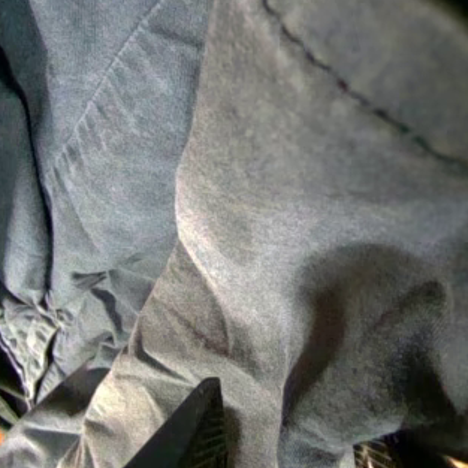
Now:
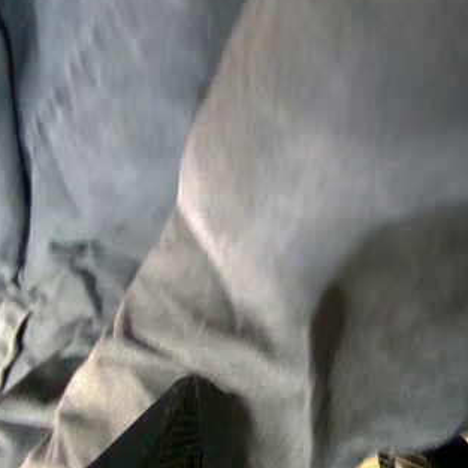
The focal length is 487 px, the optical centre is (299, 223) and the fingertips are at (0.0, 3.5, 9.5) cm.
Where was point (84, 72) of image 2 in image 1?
[91, 136]
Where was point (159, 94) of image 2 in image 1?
[154, 156]
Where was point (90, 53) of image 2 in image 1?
[95, 122]
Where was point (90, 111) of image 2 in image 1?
[98, 167]
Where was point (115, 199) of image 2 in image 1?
[126, 237]
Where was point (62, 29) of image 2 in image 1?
[71, 103]
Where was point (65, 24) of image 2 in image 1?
[73, 100]
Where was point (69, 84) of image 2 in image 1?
[79, 144]
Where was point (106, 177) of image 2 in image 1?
[117, 219]
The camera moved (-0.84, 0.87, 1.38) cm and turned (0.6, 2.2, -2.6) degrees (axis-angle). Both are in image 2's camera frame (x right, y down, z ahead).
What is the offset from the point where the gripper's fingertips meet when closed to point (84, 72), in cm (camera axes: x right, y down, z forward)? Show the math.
Match in image 1: (91, 136)
Lens distortion: small
Corrected for the turn = (91, 136) rotated by (-0.6, -2.2, 2.6) degrees = (73, 130)
Parallax in y = 130 - 72 = 58 px
Pixels from centre = 130 - 223 = -93 px
Depth = (focal length · move down - pixels from centre · move ahead) / parallax = (487 · 0.87 - (-93) · 1.38) / 58 = (423.69 - (-128.34)) / 58 = 552.03 / 58 = 9.5 cm
Right of the camera = (x - centre x) · depth / focal length = (84 - 299) · 9.5 / 487 = -4.2 cm
Down from the camera = (y - centre y) · depth / focal length = (72 - 223) · 9.5 / 487 = -2.9 cm
From the fingertips = (right, down, depth) - fingertips = (-4.2, -2.9, 9.5) - (0.0, 3.5, 9.5) = (-4.2, -6.4, 0.0) cm
Between the fingers? no
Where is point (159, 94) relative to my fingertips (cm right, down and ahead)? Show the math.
Match in image 1: (154, 156)
Lens distortion: small
Corrected for the turn = (154, 156) rotated by (-0.6, -2.2, 2.6) degrees = (137, 153)
Parallax in y = 153 - 94 = 59 px
Pixels from centre = 153 - 223 = -70 px
Depth = (focal length · move down - pixels from centre · move ahead) / parallax = (487 · 0.87 - (-70) · 1.38) / 59 = (423.69 - (-96.6)) / 59 = 520.29 / 59 = 8.8 cm
Right of the camera = (x - centre x) · depth / focal length = (159 - 299) · 8.8 / 487 = -2.5 cm
Down from the camera = (y - centre y) · depth / focal length = (94 - 223) · 8.8 / 487 = -2.3 cm
From the fingertips = (right, down, depth) - fingertips = (-2.5, -2.3, 8.8) - (0.0, 3.5, 9.5) = (-2.5, -5.8, -0.7) cm
Between the fingers? no
